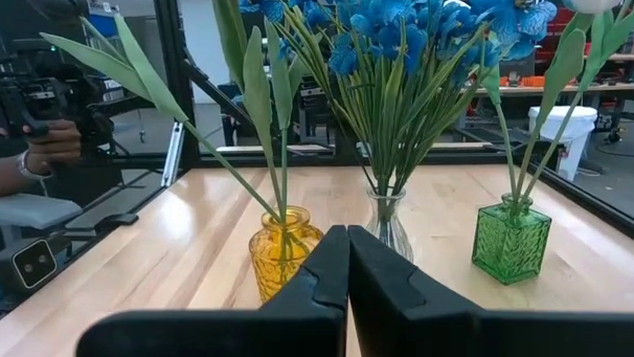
### Going by depth from the camera, is the surface at (x=30, y=138) the nearer one relative to the green vase located at (x=512, y=239)? Answer yes or no.
No.

### How much farther than the surface at (x=496, y=10) is the surface at (x=104, y=202) from the camera in metres?
2.708

### I'd like the distance from the camera to the surface at (x=296, y=168). Answer in metres.
0.764

### The surface at (x=23, y=105) and the surface at (x=392, y=269): which of them is farther from the lens?
surface at (x=23, y=105)

### From the camera, how far is the surface at (x=82, y=99) in metres?
0.555

